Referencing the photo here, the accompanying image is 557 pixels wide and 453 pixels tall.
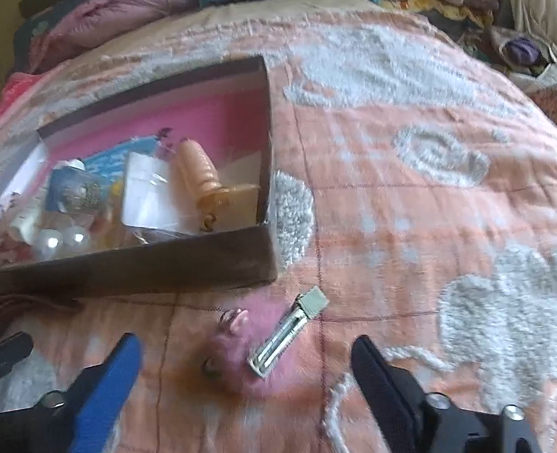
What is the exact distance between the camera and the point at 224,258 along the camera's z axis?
0.130m

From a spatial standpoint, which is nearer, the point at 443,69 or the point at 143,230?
the point at 143,230

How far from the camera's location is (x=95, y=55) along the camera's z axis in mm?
788

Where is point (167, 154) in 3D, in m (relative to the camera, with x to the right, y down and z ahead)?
(-0.087, -0.059, 0.224)

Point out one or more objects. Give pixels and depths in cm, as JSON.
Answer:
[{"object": "fuzzy pink hair clip", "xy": [244, 344], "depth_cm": 10.1}, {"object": "box", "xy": [150, 274], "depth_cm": 13.6}, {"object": "orange coil", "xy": [199, 173], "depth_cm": 15.1}]

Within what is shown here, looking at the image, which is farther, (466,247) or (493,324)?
(466,247)

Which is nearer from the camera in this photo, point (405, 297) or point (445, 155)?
point (405, 297)

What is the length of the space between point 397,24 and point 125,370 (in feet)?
2.134

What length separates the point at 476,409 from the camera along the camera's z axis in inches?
3.80

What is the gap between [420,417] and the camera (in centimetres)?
6.0

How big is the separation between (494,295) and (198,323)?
15.8cm

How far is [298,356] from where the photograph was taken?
124 millimetres

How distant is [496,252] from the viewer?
0.469 ft

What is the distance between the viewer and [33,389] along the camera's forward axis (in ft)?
0.389

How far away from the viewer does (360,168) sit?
0.191 metres

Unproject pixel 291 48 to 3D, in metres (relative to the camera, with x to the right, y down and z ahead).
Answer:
(0.026, -0.261, 0.384)

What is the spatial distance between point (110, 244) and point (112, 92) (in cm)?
35.5

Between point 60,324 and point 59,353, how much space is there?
0.020 meters
